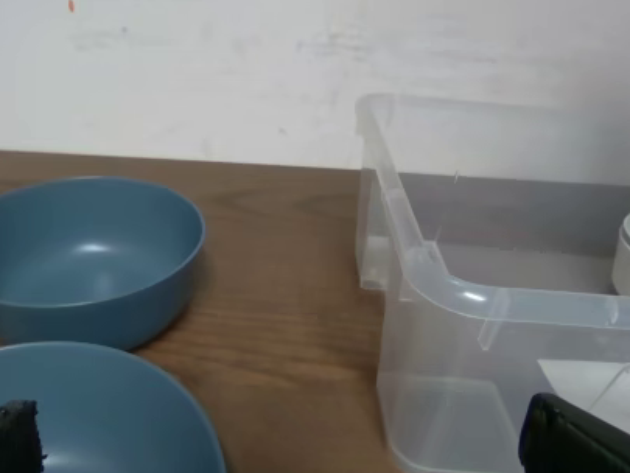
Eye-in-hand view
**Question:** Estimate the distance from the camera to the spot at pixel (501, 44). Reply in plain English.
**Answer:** Its depth is about 21.8 inches.

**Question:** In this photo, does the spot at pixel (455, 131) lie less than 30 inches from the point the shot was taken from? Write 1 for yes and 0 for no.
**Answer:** 1

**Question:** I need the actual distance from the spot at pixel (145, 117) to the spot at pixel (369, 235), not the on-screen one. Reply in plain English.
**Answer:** My estimate is 12.8 inches.

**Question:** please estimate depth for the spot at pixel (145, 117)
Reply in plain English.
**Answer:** Roughly 22.2 inches from the viewpoint.

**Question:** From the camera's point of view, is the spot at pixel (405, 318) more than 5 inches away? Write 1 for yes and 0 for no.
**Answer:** 1

